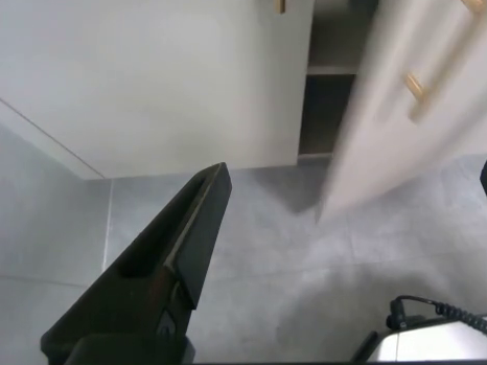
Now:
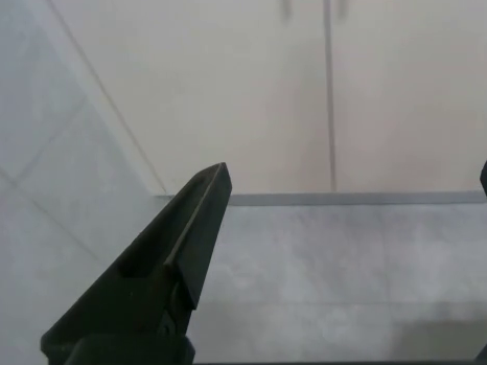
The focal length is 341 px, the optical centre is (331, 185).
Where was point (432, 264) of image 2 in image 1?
[388, 221]
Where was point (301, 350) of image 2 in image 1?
[279, 317]
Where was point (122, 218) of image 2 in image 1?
[61, 219]
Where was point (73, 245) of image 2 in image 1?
[18, 275]
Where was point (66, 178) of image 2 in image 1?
out of view
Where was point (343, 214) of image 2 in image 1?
[302, 176]
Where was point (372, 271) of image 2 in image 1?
[335, 234]
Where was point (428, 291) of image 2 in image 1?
[386, 248]
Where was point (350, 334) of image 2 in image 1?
[321, 296]
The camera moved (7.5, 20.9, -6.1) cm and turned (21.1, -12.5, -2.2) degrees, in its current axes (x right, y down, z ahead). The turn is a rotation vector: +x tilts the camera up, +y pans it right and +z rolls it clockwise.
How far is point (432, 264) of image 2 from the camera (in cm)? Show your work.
Match in image 1: (388, 221)
Lens distortion: small
Corrected for the turn = (388, 221) rotated by (-21.1, 12.5, 2.2) degrees = (478, 372)
Disparity in y = 372 − 264 = 108 px
Pixels from centre = 372 − 185 = 187 px
Depth = (focal length × move down − pixels from centre × move ahead) ÷ disparity = (341 × 20.9 − 187 × (-6.1)) ÷ 108 = (7126.9 − (-1140.7)) ÷ 108 = 8267.6 ÷ 108 = 76.6 cm
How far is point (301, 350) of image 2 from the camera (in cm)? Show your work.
Match in image 1: (279, 317)
Lens distortion: small
Corrected for the turn = (279, 317) rotated by (-21.1, 12.5, 2.2) degrees = (342, 490)
Disparity in y = 490 − 350 = 140 px
Pixels from centre = 490 − 185 = 305 px
Depth = (focal length × move down − pixels from centre × move ahead) ÷ disparity = (341 × 20.9 − 305 × (-6.1)) ÷ 140 = (7126.9 − (-1860.5)) ÷ 140 = 8987.4 ÷ 140 = 64.2 cm
